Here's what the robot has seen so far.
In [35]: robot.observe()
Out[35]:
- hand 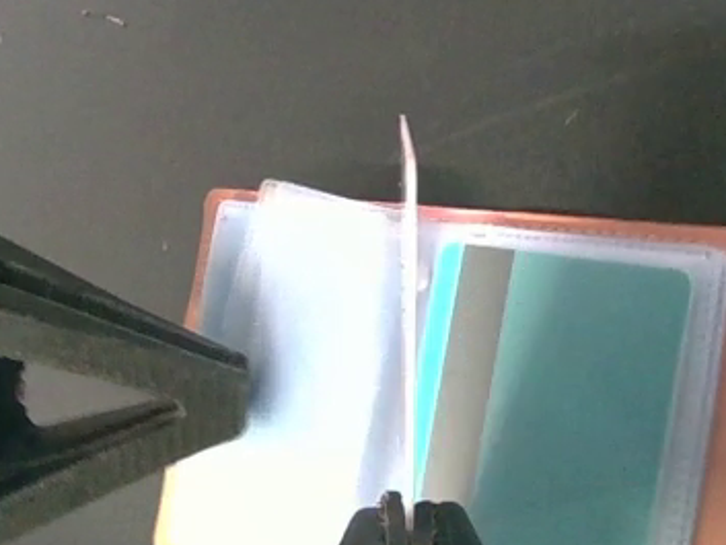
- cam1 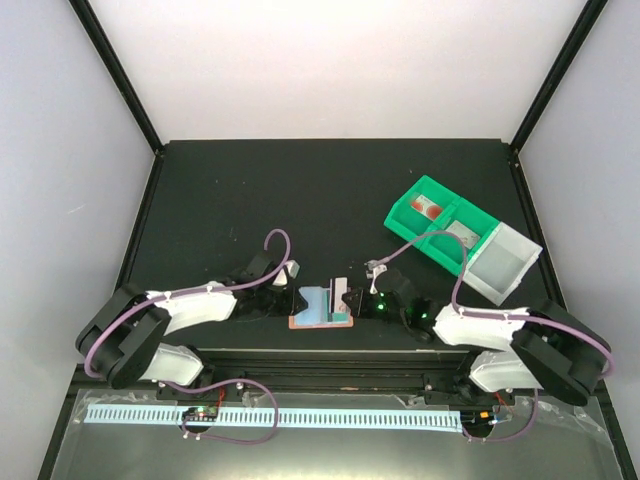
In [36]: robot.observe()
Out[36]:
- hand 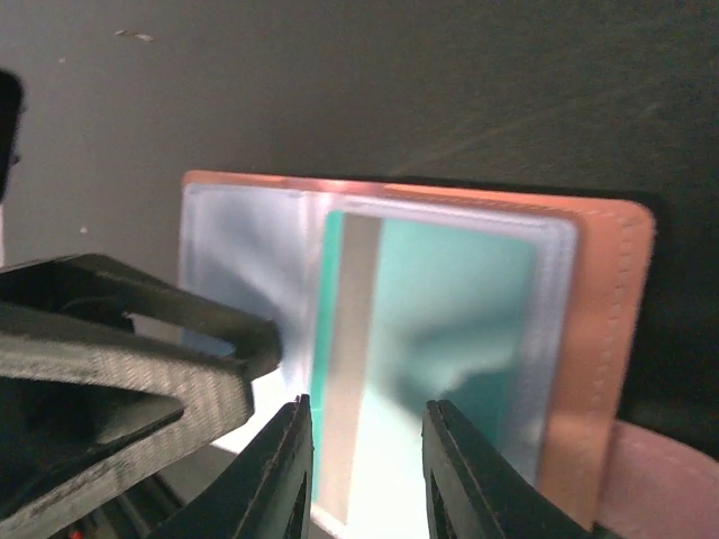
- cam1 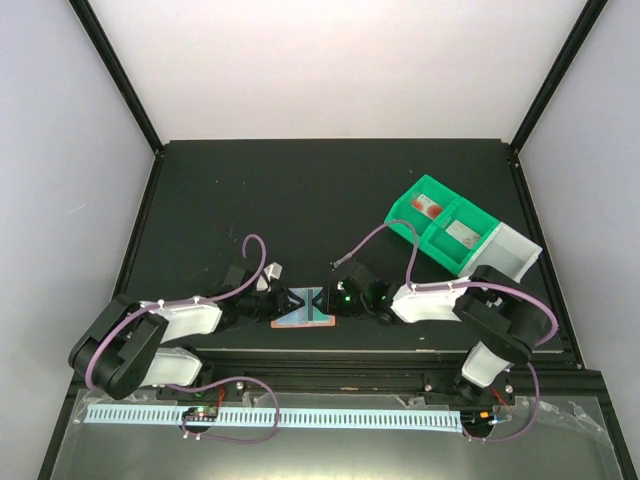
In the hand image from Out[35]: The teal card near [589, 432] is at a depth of thirteen centimetres.
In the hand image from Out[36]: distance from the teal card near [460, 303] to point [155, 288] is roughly ten centimetres
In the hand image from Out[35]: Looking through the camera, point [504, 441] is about fourteen centimetres away.
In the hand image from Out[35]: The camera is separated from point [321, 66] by twenty-one centimetres.
